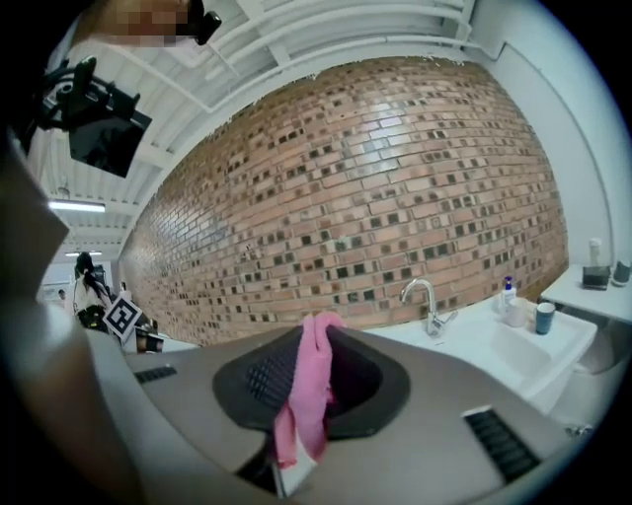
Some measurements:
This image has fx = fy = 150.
what depth is point [362, 263] at
Answer in centimeters. Round it. Answer: The depth is 64cm.
Need depth of the faucet @ [431, 321] from the camera. Answer in centimeters. Round it. Answer: Looks like 49cm.
How far is point [236, 336] from the faucet @ [431, 321]? Answer in centimeters. Round it. Answer: Best guess: 113cm.
Determine whether point [392, 135] or point [188, 323] is closer to the camera. Answer: Point [392, 135], by the look of it.
Depth comparison between point [401, 288] and point [236, 336]: which is farther? Answer: Farther: point [236, 336]
I'd like the distance from the camera to point [446, 189]. Answer in centimeters. Round it. Answer: Around 52cm.
How far from the camera would you say point [364, 275] is? Answer in centimeters. Round it. Answer: Roughly 64cm.
How far is point [401, 288] from point [392, 135]? Answer in centimeters. Round it. Answer: Looks like 73cm.
